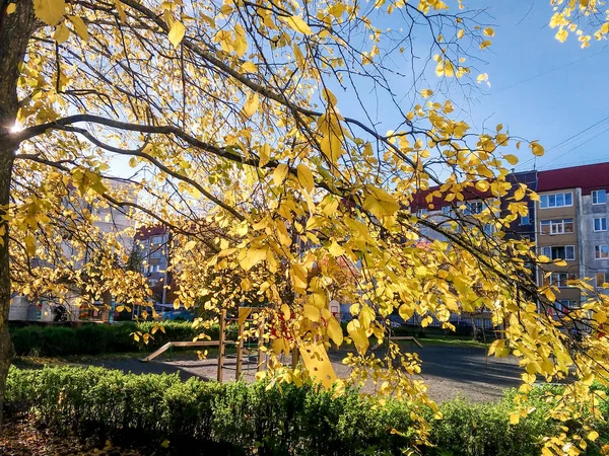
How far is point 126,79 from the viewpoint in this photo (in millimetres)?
5469

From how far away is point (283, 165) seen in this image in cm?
110

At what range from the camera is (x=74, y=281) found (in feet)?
18.0

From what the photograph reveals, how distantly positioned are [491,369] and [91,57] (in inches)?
642

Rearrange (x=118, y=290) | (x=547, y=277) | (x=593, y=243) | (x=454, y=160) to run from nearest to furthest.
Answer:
1. (x=454, y=160)
2. (x=547, y=277)
3. (x=118, y=290)
4. (x=593, y=243)

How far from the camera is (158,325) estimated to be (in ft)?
11.9

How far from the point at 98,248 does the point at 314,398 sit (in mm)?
2973

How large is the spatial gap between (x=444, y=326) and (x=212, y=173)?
209cm

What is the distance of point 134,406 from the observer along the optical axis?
599cm

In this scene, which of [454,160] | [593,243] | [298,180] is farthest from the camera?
[593,243]

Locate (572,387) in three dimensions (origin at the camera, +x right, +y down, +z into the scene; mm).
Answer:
(1490, 887, 2363)

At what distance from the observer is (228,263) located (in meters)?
2.53

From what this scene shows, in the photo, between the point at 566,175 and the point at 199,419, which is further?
the point at 566,175

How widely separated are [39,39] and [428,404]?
4562mm

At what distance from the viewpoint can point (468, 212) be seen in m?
3.16

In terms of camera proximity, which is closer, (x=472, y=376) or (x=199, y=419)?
(x=199, y=419)

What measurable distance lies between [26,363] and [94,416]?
8.67m

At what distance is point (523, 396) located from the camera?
233 cm

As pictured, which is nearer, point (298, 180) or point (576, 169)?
point (298, 180)

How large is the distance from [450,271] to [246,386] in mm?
4482

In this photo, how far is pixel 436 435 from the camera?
428 cm

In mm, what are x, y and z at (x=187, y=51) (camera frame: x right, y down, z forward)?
(-960, -1451, 3488)

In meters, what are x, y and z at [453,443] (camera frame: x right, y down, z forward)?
(1.52, 2.20, 4.35)
